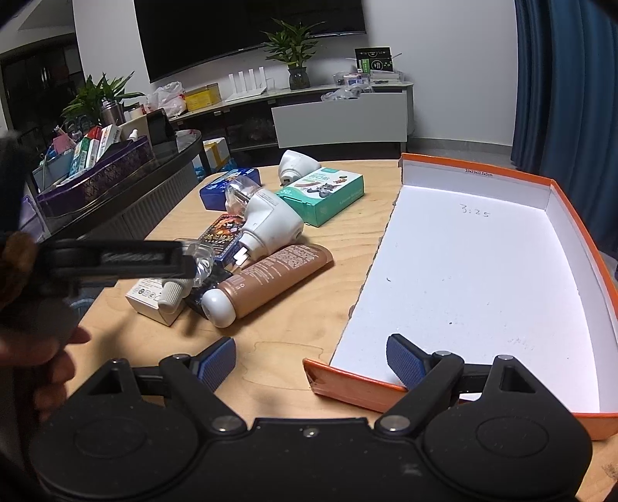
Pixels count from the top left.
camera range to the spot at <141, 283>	25 centimetres
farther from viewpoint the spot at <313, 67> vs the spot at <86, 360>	the spot at <313, 67>
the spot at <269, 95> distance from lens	125 centimetres
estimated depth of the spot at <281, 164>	40 centimetres
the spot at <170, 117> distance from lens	134 centimetres
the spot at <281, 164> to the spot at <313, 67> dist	141 centimetres
